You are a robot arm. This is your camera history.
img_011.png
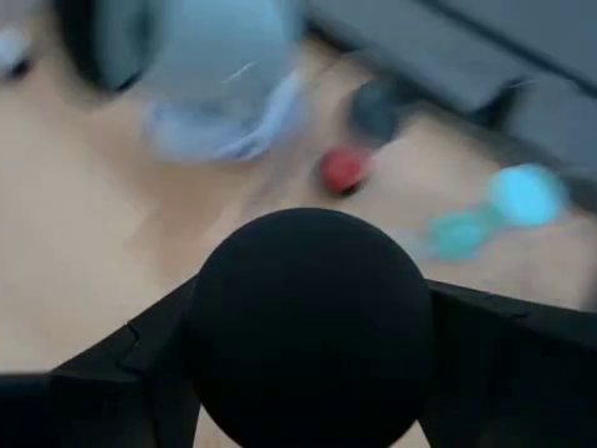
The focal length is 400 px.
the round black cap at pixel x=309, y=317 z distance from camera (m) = 0.07
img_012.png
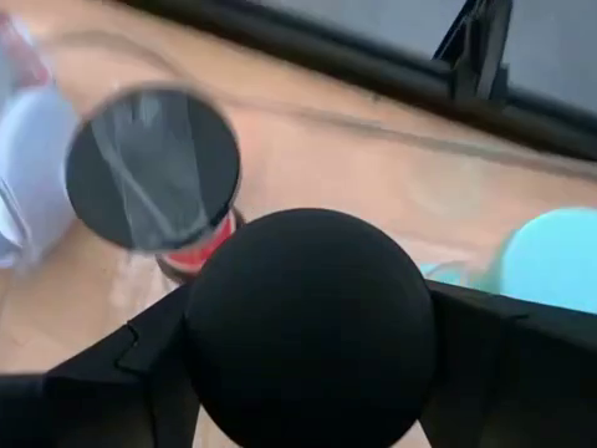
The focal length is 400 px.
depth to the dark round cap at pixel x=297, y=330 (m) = 0.07
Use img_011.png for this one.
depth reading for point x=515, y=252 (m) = 0.39
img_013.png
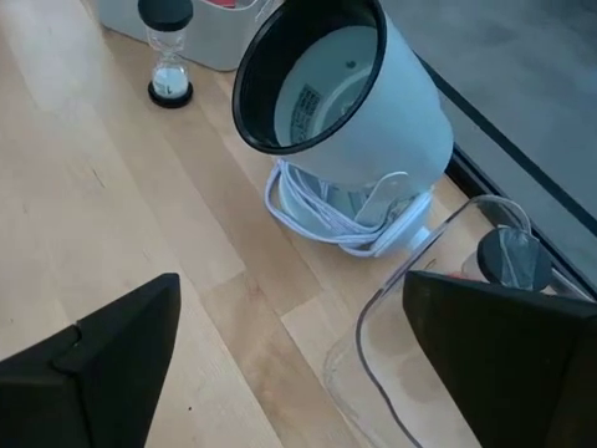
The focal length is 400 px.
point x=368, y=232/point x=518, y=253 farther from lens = point x=368, y=232
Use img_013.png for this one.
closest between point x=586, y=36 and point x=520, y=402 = point x=520, y=402
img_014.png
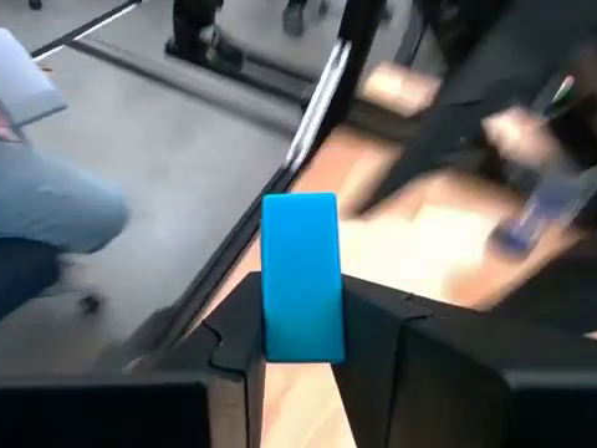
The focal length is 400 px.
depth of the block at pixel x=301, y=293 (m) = 0.08
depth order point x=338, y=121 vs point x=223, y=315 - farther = point x=338, y=121
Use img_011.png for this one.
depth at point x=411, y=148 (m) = 0.41
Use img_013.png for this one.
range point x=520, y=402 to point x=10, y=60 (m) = 0.51
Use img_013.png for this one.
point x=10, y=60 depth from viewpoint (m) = 0.39
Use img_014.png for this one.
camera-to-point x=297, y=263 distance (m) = 0.09
